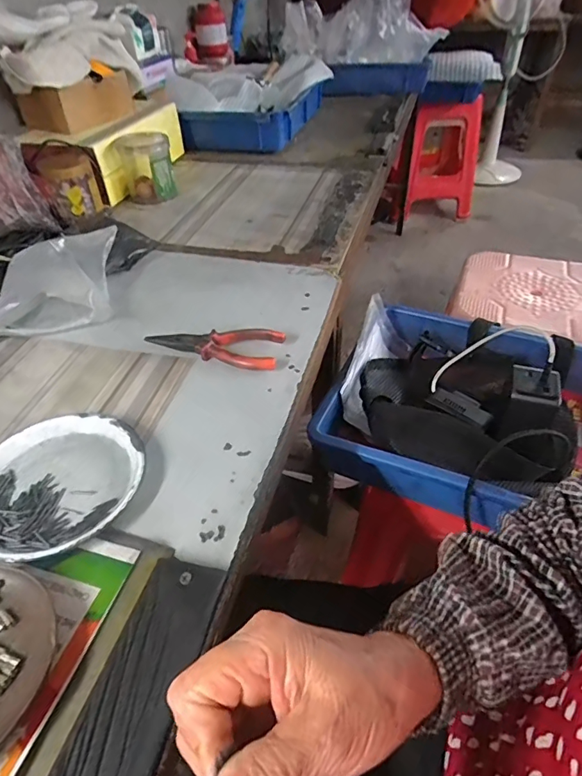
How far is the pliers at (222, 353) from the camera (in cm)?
48.6
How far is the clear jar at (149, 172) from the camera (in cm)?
79.5
